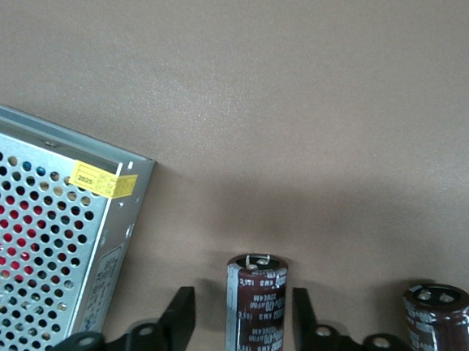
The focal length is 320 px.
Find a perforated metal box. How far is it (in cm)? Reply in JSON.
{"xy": [49, 267], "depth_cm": 13.6}
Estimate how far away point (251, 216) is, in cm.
16.7
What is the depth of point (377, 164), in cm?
16.2
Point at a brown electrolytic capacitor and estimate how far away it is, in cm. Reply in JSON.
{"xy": [256, 309], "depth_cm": 14.4}
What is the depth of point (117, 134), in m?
0.16
